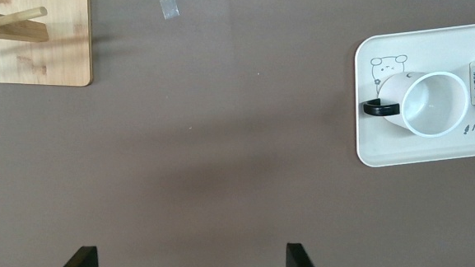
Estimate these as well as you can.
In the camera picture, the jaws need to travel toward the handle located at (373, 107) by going up.
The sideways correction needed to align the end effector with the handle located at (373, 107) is 246 millimeters right.
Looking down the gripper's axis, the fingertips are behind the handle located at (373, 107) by 316 millimeters.
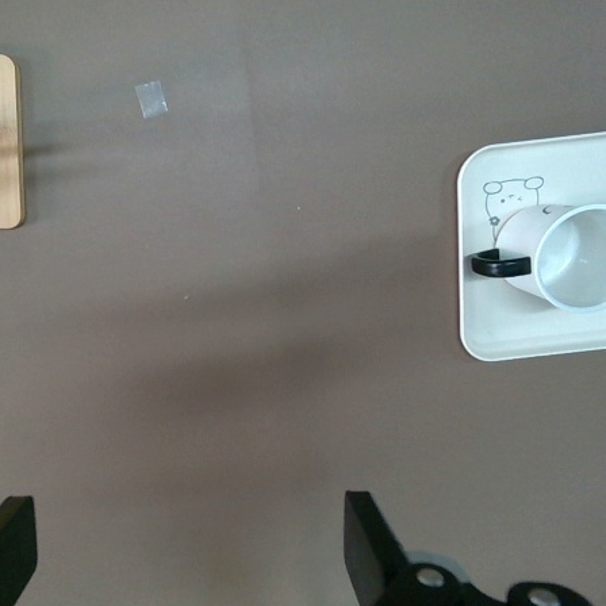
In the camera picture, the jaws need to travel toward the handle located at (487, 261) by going up.
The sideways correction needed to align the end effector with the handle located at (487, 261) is 246 millimeters right.
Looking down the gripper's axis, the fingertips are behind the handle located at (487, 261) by 316 millimeters.
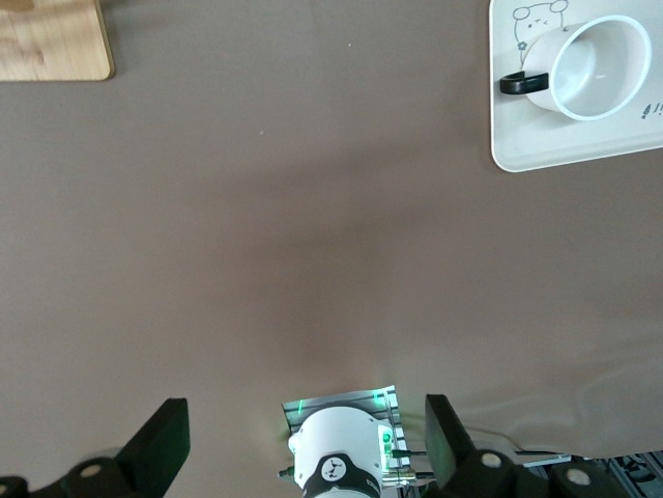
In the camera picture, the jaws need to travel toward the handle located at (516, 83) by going up.
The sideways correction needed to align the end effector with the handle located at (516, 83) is 197 millimeters right.
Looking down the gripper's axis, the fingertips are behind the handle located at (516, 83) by 267 millimeters.
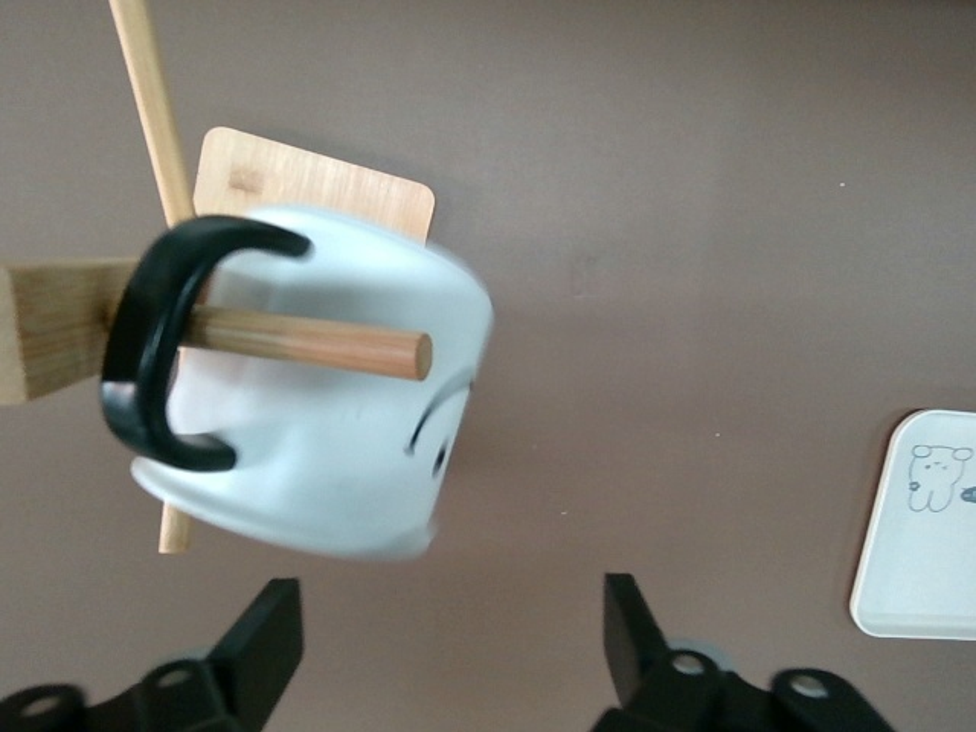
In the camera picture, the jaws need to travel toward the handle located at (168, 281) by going up.
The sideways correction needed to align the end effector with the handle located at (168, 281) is 53 millimeters left.
